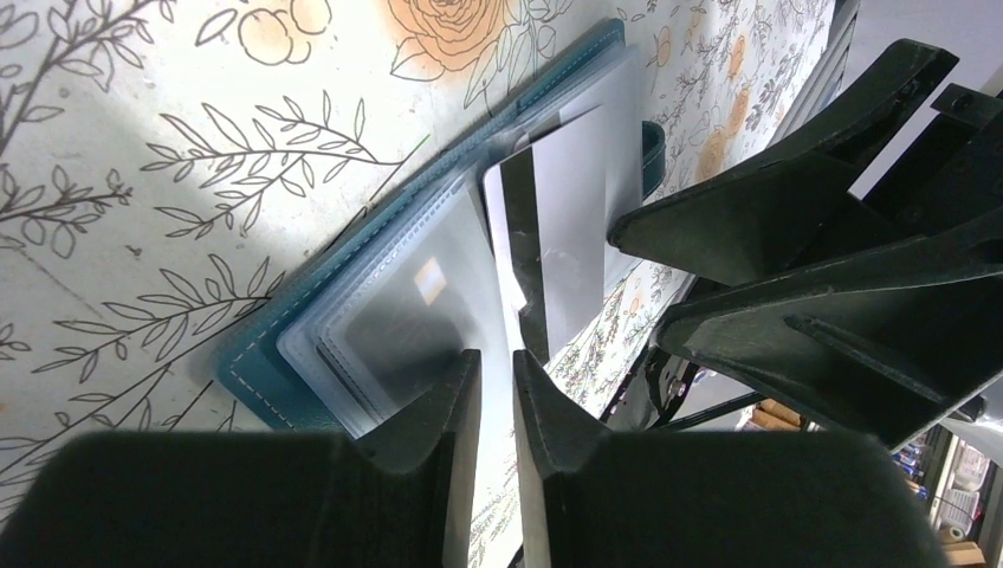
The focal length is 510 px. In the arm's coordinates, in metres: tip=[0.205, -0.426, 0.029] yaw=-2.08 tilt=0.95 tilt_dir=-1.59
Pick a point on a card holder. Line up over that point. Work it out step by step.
Card holder: at (256, 373)
Spot straight below the gripper: (480, 345)
Error right in the image ~ -0.062 m
Error up in the image ~ 0.024 m (as if seen from straight overhead; perspective puts the point's pixel below the landing spot)
Image right, in the arm's axes = (cos(yaw), sin(yaw)) = (cos(-2.08), sin(-2.08)) = (-0.487, -0.873)
Image up, in the arm's axes = (-sin(yaw), cos(yaw)) = (0.873, -0.487)
Move = error right * image right + error up * image up = -0.062 * (-0.487, -0.873) + 0.024 * (0.873, -0.487) = (0.051, 0.042) m
New position = tip + move = (0.205, -0.426) + (0.051, 0.042) = (0.256, -0.384) m
Distance to move = sqrt(0.051**2 + 0.042**2) = 0.066 m
Lined up before moving (within 0.02 m)? 0.066 >= 0.02, so no
